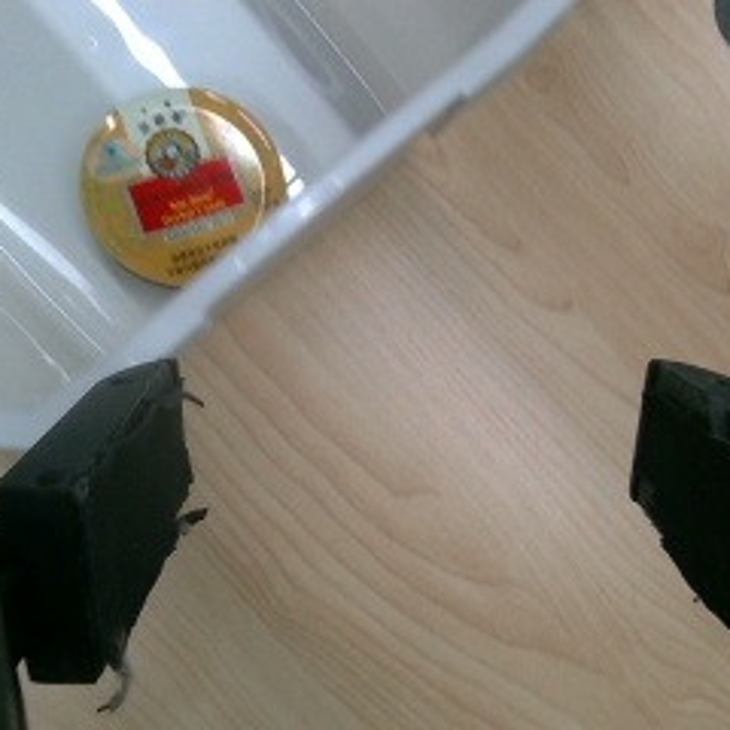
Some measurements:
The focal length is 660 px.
Hey, how wide's the round gold tin? (Unit: centimeters) Round it. Leave out the unit.
Answer: 7
Along the viewing direction, how far away is the round gold tin? (Unit: centimeters) Round it. Leave out the unit.
Answer: 23
